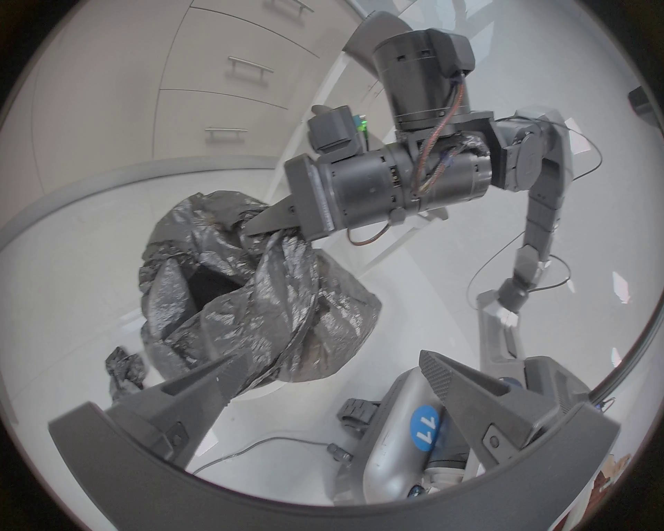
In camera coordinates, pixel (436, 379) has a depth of 2.9 inches.
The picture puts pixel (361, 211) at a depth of 5.1 inches.
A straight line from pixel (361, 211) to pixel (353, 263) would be 26.8 inches long.
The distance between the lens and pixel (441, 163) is 4.0 inches.
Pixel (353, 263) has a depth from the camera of 31.7 inches.
